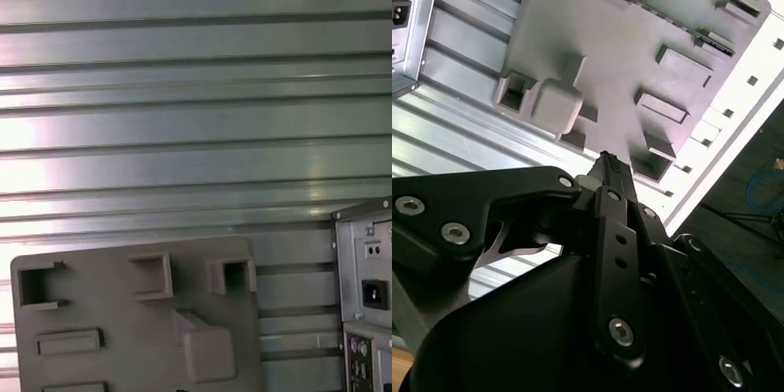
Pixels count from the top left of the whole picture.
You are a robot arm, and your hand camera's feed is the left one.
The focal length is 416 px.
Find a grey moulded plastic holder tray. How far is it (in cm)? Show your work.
Location: (123, 314)
Opposite edges: (17, 363), (259, 341)
Apparent size = √((259 − 17)² + (363 − 341)²) = 243 px
Actual size ≈ 21.8 cm
Depth = focal length × actual size / apparent size = 416 × 21.8 / 243 = 37.3 cm
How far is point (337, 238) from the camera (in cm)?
37.7
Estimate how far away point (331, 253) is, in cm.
38.4
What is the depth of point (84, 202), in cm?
38.1
